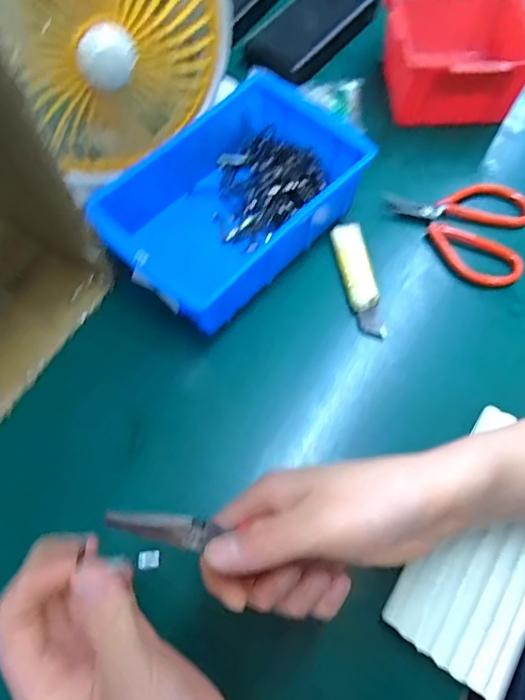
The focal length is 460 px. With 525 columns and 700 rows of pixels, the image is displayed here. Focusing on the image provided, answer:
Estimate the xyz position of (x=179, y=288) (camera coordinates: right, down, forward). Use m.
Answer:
(-0.062, -0.046, 0.344)

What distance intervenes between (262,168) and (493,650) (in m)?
0.391

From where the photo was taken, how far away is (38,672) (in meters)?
0.194

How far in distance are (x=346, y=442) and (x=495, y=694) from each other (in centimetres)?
17.0

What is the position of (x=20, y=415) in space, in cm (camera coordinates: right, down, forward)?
(-18.4, 4.9, 35.4)

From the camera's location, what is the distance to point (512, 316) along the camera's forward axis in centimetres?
38.3

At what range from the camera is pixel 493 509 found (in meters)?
0.251

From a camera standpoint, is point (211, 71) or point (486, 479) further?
point (211, 71)

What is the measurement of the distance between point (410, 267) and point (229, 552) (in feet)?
0.921

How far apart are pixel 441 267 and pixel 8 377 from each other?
1.197ft

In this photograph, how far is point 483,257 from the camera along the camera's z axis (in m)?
0.403

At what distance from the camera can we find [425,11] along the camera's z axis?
1.532ft

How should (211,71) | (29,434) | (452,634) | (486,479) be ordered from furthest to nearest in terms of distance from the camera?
(211,71) → (29,434) → (452,634) → (486,479)

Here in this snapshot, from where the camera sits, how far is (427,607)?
289 mm

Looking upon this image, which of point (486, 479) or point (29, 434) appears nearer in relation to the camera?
point (486, 479)

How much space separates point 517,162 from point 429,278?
0.181m

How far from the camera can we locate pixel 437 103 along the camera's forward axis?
437 millimetres

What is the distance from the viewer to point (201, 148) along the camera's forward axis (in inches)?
16.54

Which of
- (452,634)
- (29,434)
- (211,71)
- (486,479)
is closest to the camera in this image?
(486,479)

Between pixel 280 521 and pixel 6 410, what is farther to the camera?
pixel 6 410

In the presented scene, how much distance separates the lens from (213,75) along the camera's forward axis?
39.2 cm

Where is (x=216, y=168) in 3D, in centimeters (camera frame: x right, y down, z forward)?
(-4.3, -17.0, 43.4)

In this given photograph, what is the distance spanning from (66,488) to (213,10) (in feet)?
1.216
